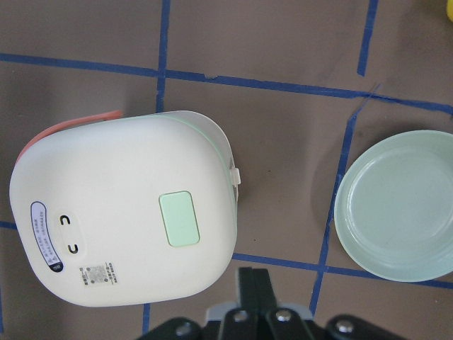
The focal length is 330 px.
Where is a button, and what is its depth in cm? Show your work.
Position in the image: (178, 218)
Edges: (174, 192), (185, 246)
Span in the image = √((185 − 174)² + (246 − 192)²) = 55 px
Real span ≈ 4.5 cm
Distance = focal length × real span ÷ span in the image = 330 × 4.5 ÷ 55 = 27.0 cm
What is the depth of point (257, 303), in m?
0.124
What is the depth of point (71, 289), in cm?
27.8
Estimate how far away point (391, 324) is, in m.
0.472
